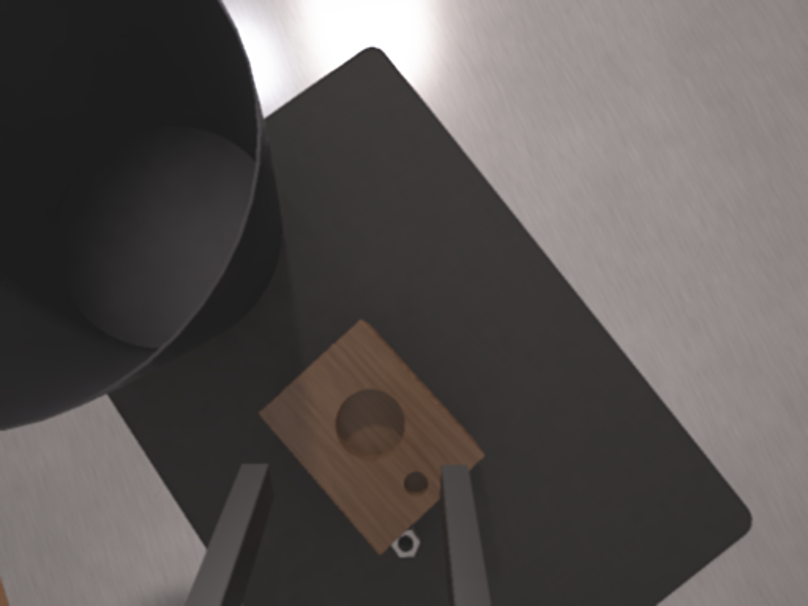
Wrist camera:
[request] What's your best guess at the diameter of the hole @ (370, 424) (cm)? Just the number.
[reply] 4.1
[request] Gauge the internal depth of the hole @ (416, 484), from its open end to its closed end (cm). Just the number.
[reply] 1.1
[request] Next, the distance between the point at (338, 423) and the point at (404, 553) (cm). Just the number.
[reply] 9.9
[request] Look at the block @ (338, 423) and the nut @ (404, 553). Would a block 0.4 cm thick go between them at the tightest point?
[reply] yes
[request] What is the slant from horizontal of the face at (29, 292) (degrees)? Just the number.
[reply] 76
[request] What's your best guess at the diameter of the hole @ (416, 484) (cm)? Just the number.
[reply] 1.4
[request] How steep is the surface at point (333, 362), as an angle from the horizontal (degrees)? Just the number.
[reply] 0
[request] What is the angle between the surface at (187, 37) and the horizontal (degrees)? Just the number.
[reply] 77
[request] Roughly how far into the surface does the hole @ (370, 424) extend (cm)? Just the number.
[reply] 1.4
